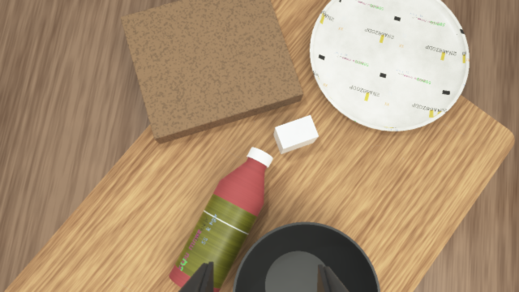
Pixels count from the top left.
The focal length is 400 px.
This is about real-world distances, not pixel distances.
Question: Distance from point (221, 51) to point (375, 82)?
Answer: 210 millimetres.

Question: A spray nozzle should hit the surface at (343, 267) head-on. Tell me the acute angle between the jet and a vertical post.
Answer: 54°.

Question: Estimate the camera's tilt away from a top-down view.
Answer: 10°.

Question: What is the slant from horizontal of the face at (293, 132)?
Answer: 0°.

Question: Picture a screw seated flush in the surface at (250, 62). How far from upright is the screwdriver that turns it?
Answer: 0°.

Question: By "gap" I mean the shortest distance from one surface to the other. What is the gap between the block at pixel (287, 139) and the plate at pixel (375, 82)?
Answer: 39 millimetres.

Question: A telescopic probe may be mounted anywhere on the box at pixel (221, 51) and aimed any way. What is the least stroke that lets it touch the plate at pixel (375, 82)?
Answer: 26 millimetres.

